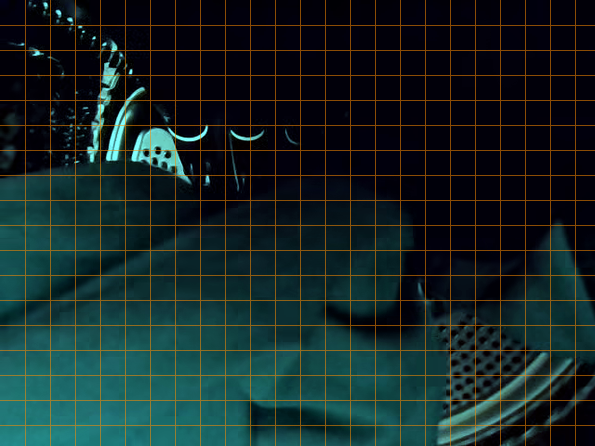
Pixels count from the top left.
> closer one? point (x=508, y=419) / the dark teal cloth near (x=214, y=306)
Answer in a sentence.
It looks like the dark teal cloth near (x=214, y=306) is nearer.
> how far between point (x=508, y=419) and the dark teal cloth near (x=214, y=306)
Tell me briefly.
41.3 cm or so.
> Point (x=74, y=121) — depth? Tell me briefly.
Close to 31.5 cm.
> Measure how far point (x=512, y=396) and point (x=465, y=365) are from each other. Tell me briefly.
About 5.4 cm apart.
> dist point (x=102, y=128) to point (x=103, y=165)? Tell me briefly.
Roughly 35.8 cm.
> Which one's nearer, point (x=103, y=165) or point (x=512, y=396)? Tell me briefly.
I'd say point (x=103, y=165).
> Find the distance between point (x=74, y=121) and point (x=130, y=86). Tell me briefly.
I get 7.2 cm.
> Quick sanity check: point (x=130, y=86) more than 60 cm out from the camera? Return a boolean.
False
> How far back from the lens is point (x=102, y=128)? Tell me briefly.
34.1 cm from the camera.
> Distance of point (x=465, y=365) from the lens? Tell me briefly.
Estimated at 34.0 cm.
